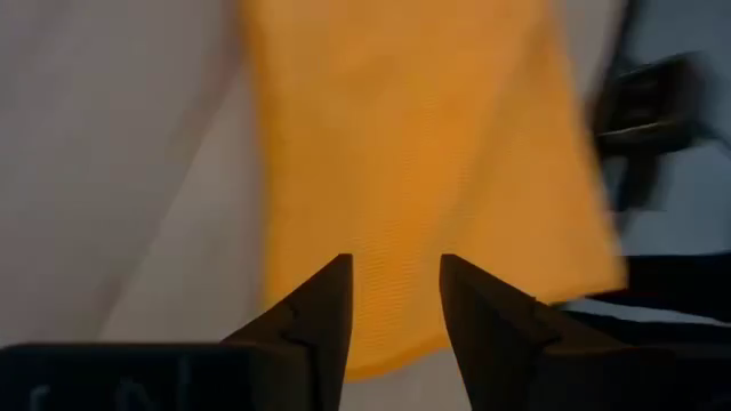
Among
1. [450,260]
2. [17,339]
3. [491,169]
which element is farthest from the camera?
[491,169]

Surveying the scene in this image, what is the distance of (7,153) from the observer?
13.2 cm

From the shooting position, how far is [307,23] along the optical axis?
16.8cm

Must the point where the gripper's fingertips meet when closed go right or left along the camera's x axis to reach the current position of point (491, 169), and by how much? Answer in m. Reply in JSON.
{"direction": "right", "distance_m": 0.055}

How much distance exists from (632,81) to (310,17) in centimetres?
19.0

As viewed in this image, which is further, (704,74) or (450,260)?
(704,74)

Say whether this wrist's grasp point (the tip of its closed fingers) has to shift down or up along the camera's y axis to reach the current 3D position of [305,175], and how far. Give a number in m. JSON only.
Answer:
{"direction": "up", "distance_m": 0.034}

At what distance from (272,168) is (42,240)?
8.7 centimetres

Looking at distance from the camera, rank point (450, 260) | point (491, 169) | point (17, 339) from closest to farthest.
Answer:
point (450, 260) < point (17, 339) < point (491, 169)

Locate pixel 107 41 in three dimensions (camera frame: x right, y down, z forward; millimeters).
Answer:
(-104, -67, 146)

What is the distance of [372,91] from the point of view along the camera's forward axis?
17.2 cm

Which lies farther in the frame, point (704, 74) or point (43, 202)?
point (704, 74)

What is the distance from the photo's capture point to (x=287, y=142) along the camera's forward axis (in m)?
0.16

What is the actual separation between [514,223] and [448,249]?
0.145ft

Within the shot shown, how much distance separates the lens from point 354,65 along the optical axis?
6.70 inches

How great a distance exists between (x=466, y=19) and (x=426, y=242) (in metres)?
0.12

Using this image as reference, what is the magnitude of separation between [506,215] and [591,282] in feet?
0.20

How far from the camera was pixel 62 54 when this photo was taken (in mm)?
140

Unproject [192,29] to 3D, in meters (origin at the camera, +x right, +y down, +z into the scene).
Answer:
(-0.076, -0.077, 0.157)

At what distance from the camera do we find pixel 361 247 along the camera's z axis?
0.545ft

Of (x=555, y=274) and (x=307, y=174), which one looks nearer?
(x=307, y=174)

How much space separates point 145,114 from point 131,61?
2.2 centimetres

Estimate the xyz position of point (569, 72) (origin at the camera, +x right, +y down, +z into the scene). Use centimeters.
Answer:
(13.2, -9.0, 24.1)

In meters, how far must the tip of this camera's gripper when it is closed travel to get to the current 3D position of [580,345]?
0.06

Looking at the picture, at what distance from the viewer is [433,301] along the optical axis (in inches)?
6.94

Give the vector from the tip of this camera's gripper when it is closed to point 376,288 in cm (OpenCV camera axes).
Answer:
(-0.7, 1.6, 5.7)

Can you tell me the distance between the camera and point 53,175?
13.6 cm
